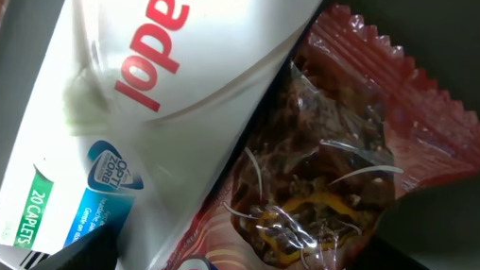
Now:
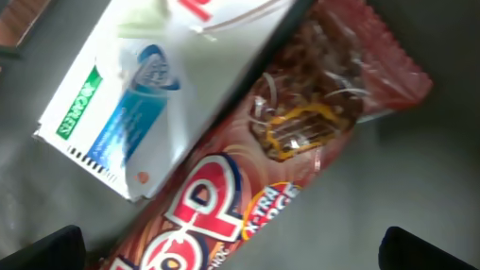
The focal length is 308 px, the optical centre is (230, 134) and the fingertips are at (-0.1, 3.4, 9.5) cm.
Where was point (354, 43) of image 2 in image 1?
[371, 95]
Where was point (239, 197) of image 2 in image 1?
out of view
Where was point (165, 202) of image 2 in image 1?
out of view
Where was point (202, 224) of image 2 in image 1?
out of view
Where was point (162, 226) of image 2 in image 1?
out of view
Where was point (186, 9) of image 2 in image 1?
[129, 98]
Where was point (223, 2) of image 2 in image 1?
[172, 83]
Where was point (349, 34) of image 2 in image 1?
[361, 82]
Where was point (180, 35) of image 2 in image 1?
[128, 128]
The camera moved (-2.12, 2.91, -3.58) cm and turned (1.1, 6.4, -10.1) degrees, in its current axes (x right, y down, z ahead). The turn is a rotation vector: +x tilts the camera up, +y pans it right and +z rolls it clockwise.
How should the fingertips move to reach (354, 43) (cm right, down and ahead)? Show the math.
Match in image 1: (371, 95)
Lens distortion: small
Corrected for the turn = (371, 95) rotated by (-1.1, -6.4, 10.1) degrees = (335, 124)
Disparity in y = 124 − 43 = 81 px
Pixels from centre = 124 − 134 = -10 px
Depth = (focal length × move down − pixels from centre × move ahead) / disparity = (308 × 2.91 − (-10) × (-3.58)) / 81 = (896.28 − 35.8) / 81 = 860.48 / 81 = 10.6 cm
Right of the camera = (x − centre x) × depth / focal length = (354 − 230) × 10.6 / 308 = 4.3 cm
Down from the camera = (y − centre y) × depth / focal length = (43 − 134) × 10.6 / 308 = -3.1 cm
Offset = (right, down, depth) − fingertips = (4.3, -3.1, 10.6) − (-0.1, 3.4, 9.5) = (4.4, -6.5, 1.1) cm
Between the fingers? no
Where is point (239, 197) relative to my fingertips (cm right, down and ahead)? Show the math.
Match in image 1: out of view, so can't triangulate
Depth ≈ 11.5 cm
Right of the camera = (x − centre x) × depth / focal length = (239 − 230) × 11.5 / 308 = 0.3 cm
Down from the camera = (y − centre y) × depth / focal length = (197 − 134) × 11.5 / 308 = 2.4 cm
Offset = (right, down, depth) − fingertips = (0.3, 2.4, 11.5) − (-0.1, 3.4, 9.5) = (0.4, -1.0, 2.0) cm
Between the fingers? no
